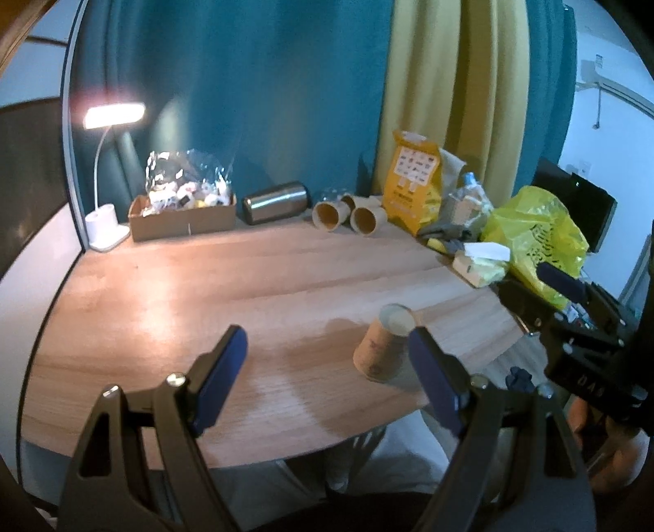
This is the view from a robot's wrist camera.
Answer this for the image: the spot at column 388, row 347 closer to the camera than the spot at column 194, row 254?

Yes

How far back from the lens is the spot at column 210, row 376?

Approximately 8 cm

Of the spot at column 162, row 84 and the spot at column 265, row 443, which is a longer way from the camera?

The spot at column 162, row 84

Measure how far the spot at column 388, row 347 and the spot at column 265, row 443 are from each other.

Approximately 17 cm

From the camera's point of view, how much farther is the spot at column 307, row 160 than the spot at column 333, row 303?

Approximately 25 cm

